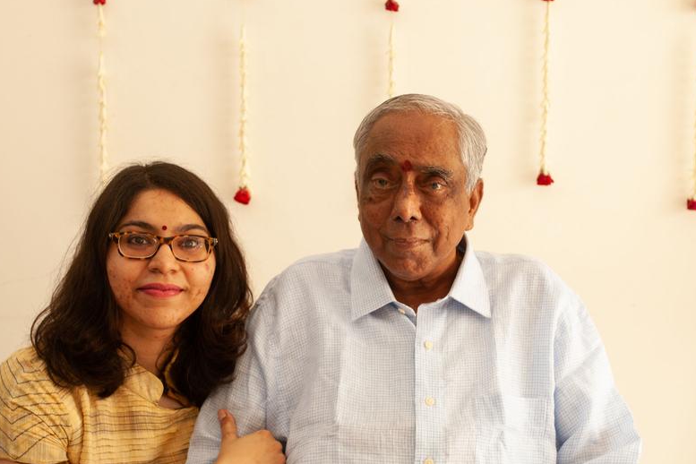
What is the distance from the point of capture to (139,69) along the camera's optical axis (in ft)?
7.68

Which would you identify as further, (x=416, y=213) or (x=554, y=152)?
(x=554, y=152)

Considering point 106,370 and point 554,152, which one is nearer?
point 106,370

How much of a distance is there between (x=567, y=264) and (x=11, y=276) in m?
1.49

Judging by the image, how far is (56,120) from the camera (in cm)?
235

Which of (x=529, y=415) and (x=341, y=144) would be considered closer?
(x=529, y=415)

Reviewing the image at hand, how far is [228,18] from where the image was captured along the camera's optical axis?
234 centimetres

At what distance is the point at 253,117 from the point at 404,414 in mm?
1048

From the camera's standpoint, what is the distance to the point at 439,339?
1.65 meters

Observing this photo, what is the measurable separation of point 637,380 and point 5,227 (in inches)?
68.4

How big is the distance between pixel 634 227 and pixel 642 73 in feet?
1.33

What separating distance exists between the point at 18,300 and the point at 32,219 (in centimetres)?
22

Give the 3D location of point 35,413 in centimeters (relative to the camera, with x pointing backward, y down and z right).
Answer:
(-153, 32, -54)

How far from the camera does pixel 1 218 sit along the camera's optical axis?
7.73ft

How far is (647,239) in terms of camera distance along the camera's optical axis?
7.77 ft

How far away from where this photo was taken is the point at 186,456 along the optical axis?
5.54 feet

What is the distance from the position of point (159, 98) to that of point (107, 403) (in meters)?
0.99

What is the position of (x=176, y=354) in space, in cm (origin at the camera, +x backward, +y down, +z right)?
(-171, 24, -33)

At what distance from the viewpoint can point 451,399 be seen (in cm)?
160

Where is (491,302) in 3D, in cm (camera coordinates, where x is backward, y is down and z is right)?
(-169, 13, 27)

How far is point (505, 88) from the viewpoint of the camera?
2348 mm
